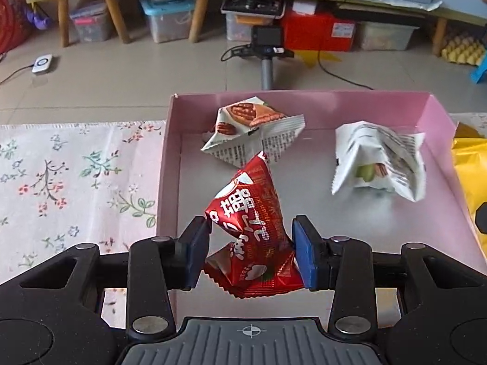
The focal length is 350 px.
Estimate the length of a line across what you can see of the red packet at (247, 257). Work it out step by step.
Real size ≈ 4.9 cm
Endpoints: (226, 185), (259, 296)
Size in pixels = √((259 − 226)² + (296 − 185)²) = 116 px
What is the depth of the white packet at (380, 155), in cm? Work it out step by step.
Real size ≈ 4.9 cm
Endpoints: (378, 188), (383, 126)
Size in pixels = √((383 − 378)² + (188 − 126)²) = 62 px
Distance from the camera = focal length × real size ÷ size in pixels = 350 × 4.9 ÷ 62 = 27.7 cm
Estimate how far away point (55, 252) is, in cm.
21.8
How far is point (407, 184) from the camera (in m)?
0.24
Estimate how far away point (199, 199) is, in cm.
26.1
